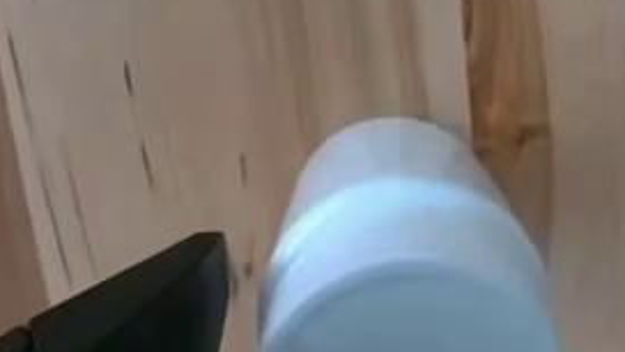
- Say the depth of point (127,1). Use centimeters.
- ~15.2 cm
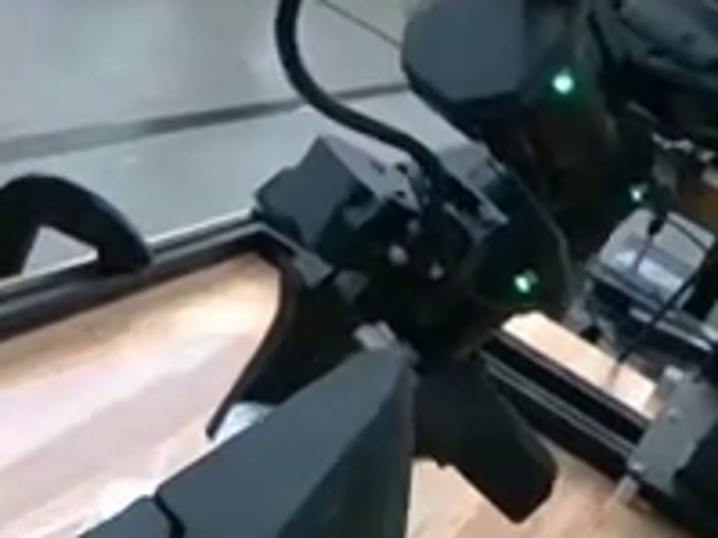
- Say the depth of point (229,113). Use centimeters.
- ~388.5 cm
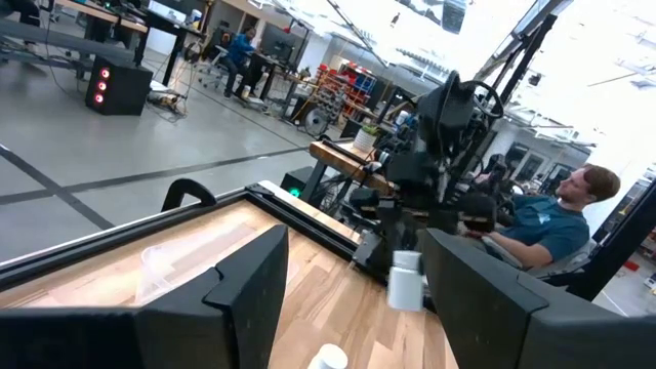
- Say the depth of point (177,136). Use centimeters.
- ~360.9 cm
